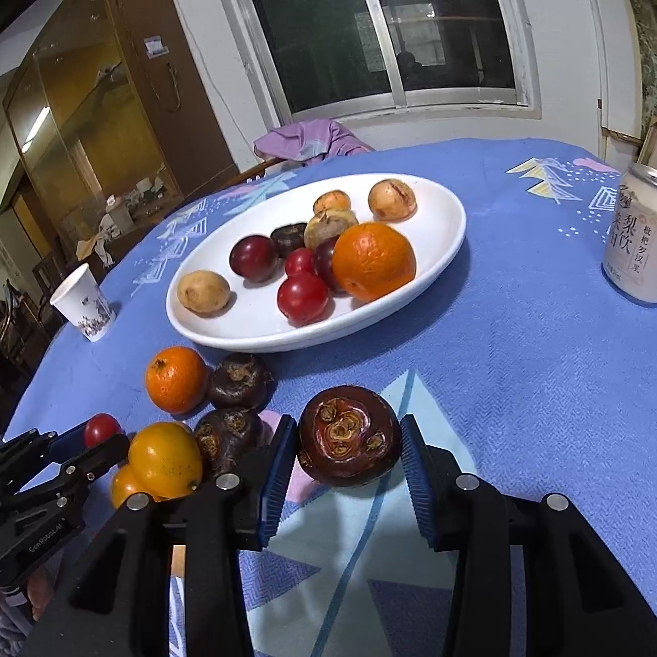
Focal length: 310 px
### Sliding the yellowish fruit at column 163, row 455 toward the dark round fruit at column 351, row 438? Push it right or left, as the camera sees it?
right

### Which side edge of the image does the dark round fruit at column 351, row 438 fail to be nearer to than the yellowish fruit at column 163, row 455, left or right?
left

